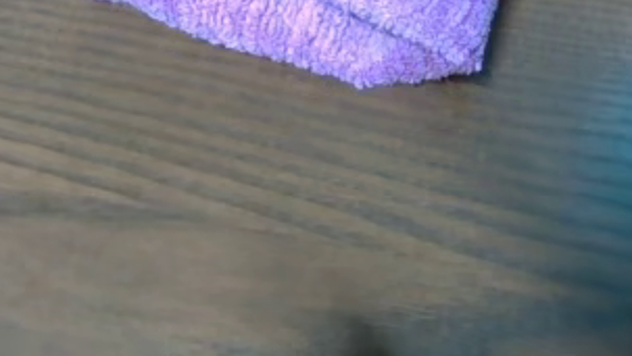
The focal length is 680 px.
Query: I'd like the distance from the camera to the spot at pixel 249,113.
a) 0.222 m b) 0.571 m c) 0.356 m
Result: a
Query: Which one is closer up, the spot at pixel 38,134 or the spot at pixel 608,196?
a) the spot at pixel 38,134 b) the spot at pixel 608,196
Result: b
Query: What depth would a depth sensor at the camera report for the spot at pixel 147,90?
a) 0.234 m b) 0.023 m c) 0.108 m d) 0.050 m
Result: a
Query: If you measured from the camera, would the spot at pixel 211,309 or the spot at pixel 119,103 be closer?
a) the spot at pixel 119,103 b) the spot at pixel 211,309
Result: b
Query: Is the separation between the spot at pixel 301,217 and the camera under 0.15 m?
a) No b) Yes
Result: a
